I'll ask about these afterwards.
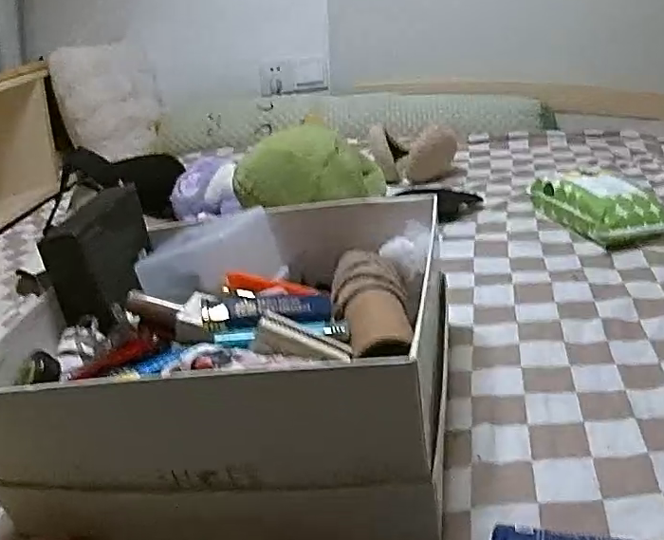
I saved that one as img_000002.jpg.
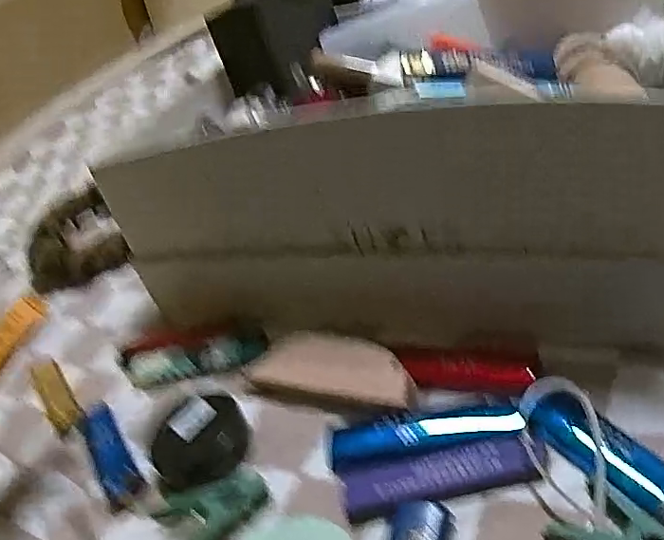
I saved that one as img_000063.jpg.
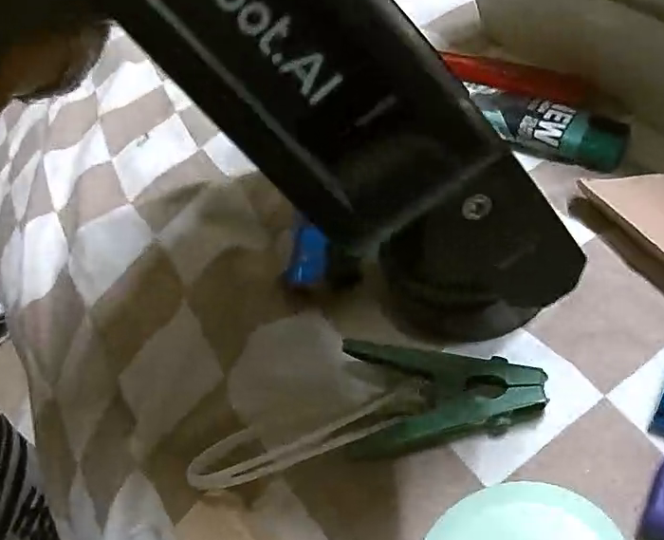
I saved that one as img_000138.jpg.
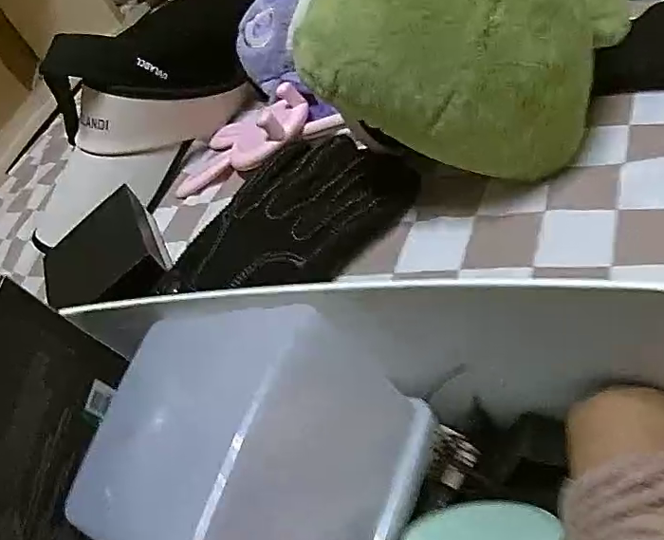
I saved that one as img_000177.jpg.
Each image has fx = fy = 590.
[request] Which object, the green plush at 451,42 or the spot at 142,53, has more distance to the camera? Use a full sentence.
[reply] Of the green plush at 451,42 and the spot at 142,53, the more remote from the camera is the spot at 142,53.
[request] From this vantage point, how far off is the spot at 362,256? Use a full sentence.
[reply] From the lens, the spot at 362,256 is about 0.344 metres away.
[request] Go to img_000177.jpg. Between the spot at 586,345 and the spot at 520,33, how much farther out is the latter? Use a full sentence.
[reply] Depth-wise, the spot at 520,33 exceeds the spot at 586,345 by 0.120 metres.
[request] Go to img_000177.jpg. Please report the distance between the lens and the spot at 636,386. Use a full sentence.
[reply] Relative to the camera, the spot at 636,386 sits at a depth of 0.145 metres.
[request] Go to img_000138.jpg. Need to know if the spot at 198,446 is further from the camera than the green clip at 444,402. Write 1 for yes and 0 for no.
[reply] 1
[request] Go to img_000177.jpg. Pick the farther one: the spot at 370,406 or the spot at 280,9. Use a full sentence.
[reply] Of the spot at 370,406 and the spot at 280,9, the more remote from the camera is the spot at 280,9.
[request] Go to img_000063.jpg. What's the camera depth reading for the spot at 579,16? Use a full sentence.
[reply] The spot at 579,16 is at a depth of 0.385 metres.
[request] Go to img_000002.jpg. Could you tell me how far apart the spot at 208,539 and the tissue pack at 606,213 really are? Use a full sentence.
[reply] The real-world distance between the spot at 208,539 and the tissue pack at 606,213 is approximately 0.536 metres.
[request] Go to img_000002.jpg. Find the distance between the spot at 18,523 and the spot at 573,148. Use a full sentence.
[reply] The 3D distance between the spot at 18,523 and the spot at 573,148 comes to 1.060 metres.
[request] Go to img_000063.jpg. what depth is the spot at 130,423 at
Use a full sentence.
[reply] The spot at 130,423 is at a depth of 0.296 metres.
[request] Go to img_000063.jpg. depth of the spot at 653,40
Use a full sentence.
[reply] The range from the camera to the spot at 653,40 is 0.337 metres.
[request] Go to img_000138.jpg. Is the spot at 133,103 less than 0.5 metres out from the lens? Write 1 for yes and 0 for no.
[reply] 1
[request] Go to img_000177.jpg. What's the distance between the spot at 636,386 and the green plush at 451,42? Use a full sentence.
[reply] As the crow flies, the spot at 636,386 to the green plush at 451,42 is 0.185 metres.
